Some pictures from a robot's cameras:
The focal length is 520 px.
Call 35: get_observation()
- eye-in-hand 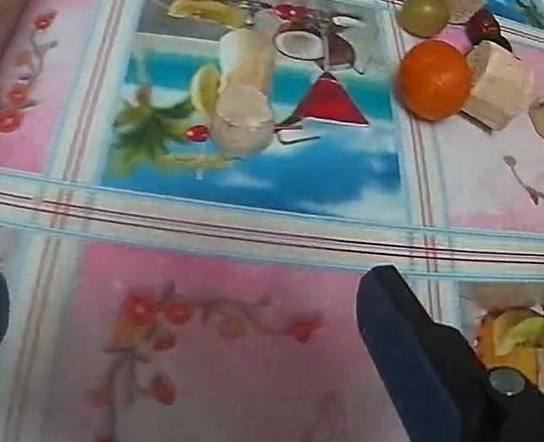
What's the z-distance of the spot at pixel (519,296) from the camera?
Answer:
Somewhere near 0.205 metres.
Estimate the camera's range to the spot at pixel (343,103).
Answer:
0.227 metres.
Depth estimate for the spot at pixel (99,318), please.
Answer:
Depth: 0.164 metres.
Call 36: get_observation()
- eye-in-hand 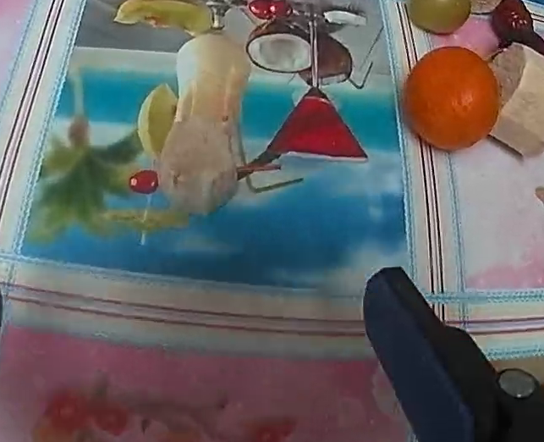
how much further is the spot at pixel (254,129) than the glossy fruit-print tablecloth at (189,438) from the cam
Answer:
The spot at pixel (254,129) sits 0.038 metres further back.
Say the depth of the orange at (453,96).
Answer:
About 0.161 metres.
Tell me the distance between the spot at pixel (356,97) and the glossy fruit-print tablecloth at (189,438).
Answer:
Looks like 0.128 metres.
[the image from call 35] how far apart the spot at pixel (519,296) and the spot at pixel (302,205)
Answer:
Best guess: 0.104 metres.
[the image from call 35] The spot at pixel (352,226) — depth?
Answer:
I'd say 0.201 metres.
